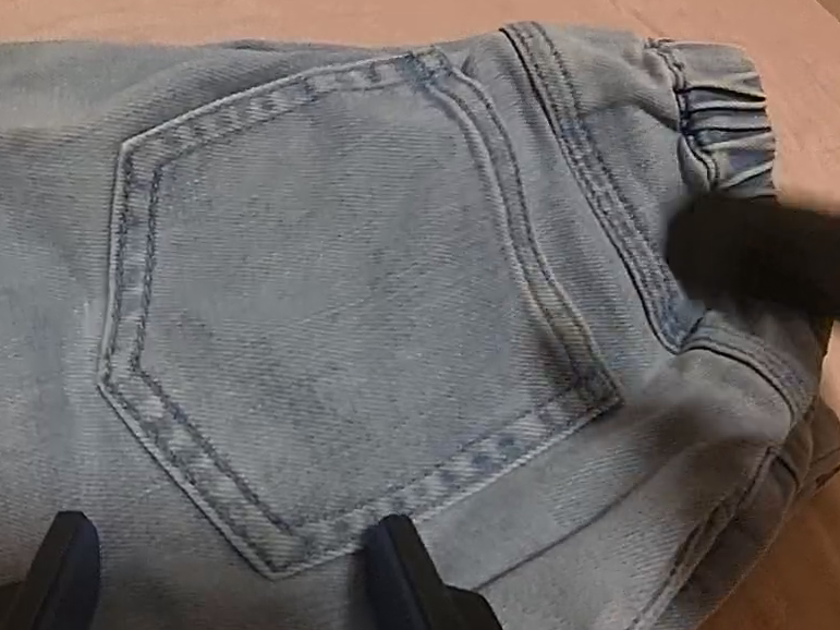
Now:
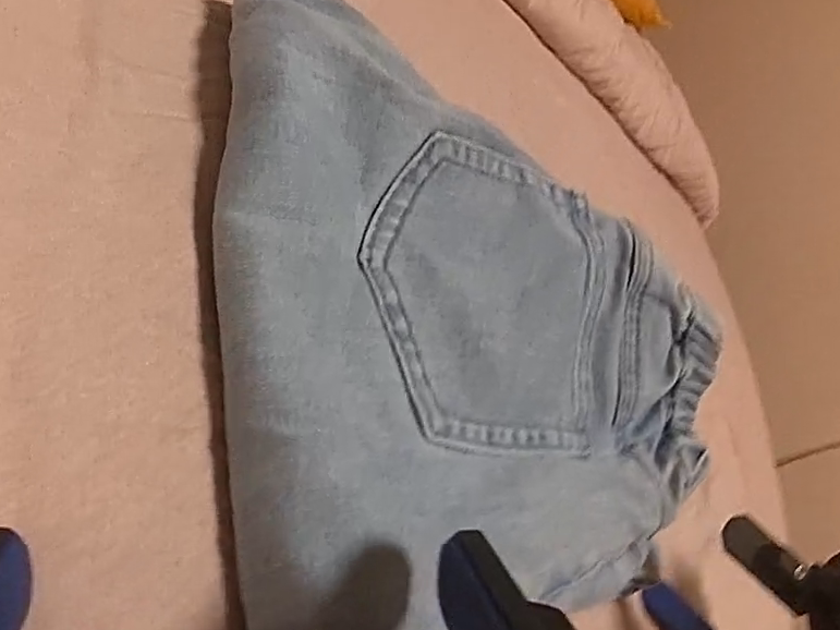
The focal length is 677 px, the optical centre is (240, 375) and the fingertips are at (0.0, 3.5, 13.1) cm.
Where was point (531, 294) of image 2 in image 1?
[386, 257]
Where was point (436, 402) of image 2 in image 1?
[273, 518]
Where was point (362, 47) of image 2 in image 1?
out of view
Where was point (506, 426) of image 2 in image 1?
[421, 476]
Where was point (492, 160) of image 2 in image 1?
[247, 104]
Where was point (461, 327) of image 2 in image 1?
[278, 384]
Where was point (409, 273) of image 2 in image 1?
[176, 353]
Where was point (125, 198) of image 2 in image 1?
out of view
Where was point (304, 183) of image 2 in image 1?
out of view
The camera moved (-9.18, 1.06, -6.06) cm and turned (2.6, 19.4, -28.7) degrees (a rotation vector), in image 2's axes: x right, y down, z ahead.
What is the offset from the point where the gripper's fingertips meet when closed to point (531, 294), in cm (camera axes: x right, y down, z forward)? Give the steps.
In image 1: (386, 257)
Lens distortion: noticeable, but triangulation still works here
With the camera's turn undone = (386, 257) rotated by (-2.6, -19.4, 28.7) degrees = (193, 316)
Parallax in x = 193 − 531 = -338 px
Pixels from centre = 193 − 240 = -47 px
Depth = (focal length × move right − pixels from centre × move ahead) / parallax = (677 × (-9.18) − (-47) × (-6.06)) / (-338) = (-6214.86 − 284.82) / (-338) = -6499.68 / (-338) = 19.2 cm
Right of the camera ≈ 8.9 cm
Down from the camera ≈ -2.5 cm
From the fingertips = (right, down, depth) − fingertips = (8.9, -2.5, 19.2) − (0.0, 3.5, 13.1) = (8.9, -6.0, 6.1) cm
Between the fingers? no
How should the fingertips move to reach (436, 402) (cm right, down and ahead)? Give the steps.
In image 1: (273, 518)
Lens distortion: small
With the camera's turn undone = (273, 518) rotated by (-2.6, -19.4, 28.7) degrees = (-41, 498)
Parallax in x = -41 − 436 = -477 px
Pixels from centre = -41 − 240 = -281 px
Depth = (focal length × move right − pixels from centre × move ahead) / parallax = (677 × (-9.18) − (-281) × (-6.06)) / (-477) = (-6214.86 − 1702.86) / (-477) = -7917.72 / (-477) = 16.6 cm
Right of the camera ≈ 5.0 cm
Down from the camera ≈ 0.7 cm
From the fingertips = (right, down, depth) − fingertips = (5.0, 0.7, 16.6) − (0.0, 3.5, 13.1) = (5.0, -2.8, 3.5) cm
Between the fingers? no
